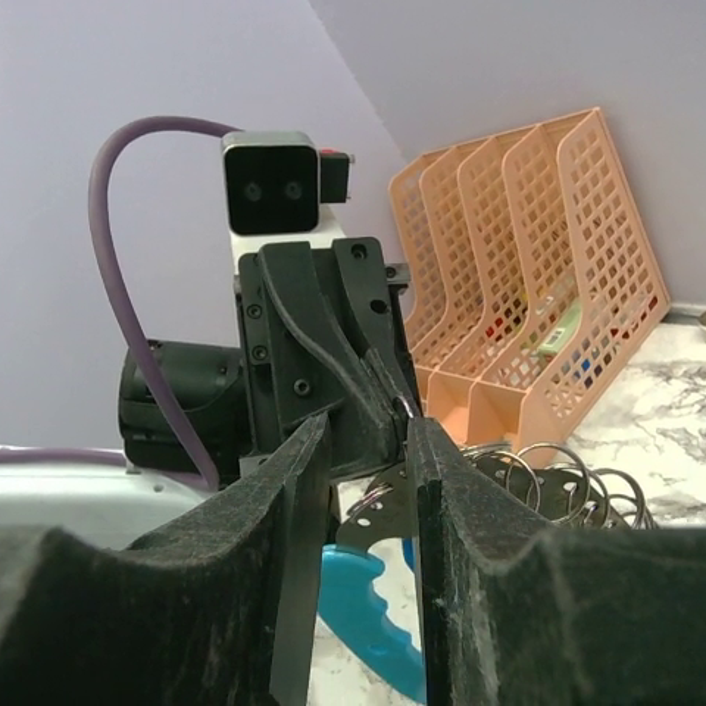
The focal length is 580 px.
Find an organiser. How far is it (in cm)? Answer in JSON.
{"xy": [537, 278], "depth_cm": 71.5}
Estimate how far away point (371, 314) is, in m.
0.22
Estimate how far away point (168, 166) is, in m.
0.72
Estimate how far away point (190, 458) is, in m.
0.31
